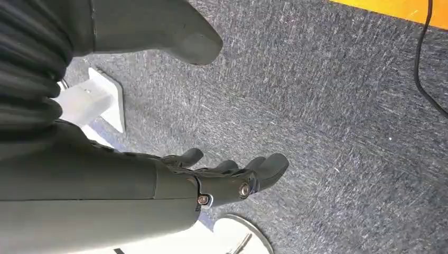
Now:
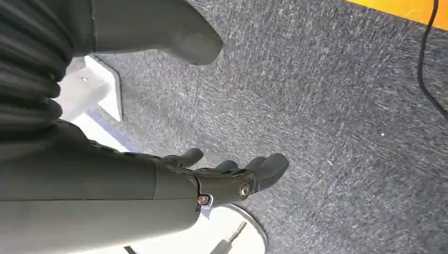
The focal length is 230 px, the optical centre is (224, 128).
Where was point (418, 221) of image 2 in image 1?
[432, 229]
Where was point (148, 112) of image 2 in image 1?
[151, 123]
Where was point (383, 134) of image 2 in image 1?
[390, 138]
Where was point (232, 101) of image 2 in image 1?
[234, 109]
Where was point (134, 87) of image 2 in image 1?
[137, 98]
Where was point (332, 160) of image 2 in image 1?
[338, 166]
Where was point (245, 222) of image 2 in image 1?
[251, 234]
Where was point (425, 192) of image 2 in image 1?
[438, 198]
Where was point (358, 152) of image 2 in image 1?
[365, 158]
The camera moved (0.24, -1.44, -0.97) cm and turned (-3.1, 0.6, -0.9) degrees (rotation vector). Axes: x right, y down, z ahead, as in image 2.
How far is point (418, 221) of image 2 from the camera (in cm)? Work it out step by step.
Same point in image 1: (432, 229)
Lens distortion: small
Without the rotation = (432, 229) rotated by (3.1, -0.6, 0.9) degrees = (422, 217)
Disparity in x = 422 - 418 = 4 px, too small to triangulate
Depth ≈ 62.7 cm
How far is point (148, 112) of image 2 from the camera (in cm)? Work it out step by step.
Same point in image 1: (151, 123)
Lens distortion: small
Without the rotation = (151, 123) rotated by (3.1, -0.6, 0.9) degrees = (148, 109)
Disparity in y = 109 - 112 = -3 px, too small to triangulate
Depth ≈ 117.6 cm
